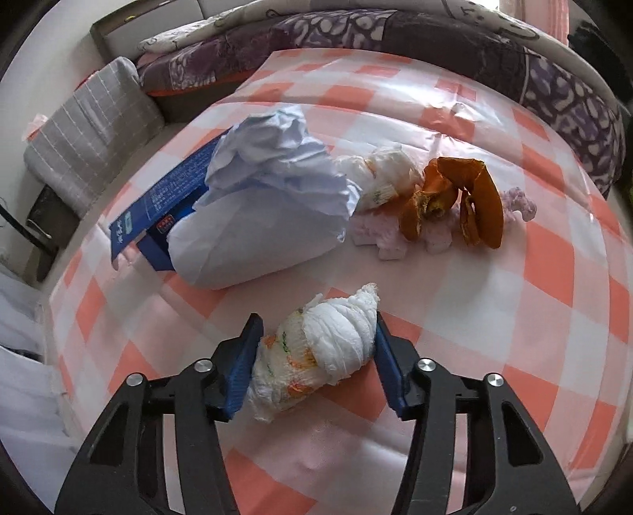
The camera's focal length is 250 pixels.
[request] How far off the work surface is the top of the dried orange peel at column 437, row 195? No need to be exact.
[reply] 3 cm
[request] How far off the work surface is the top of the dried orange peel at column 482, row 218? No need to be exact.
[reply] 4 cm
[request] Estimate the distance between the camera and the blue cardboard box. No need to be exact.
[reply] 14 cm
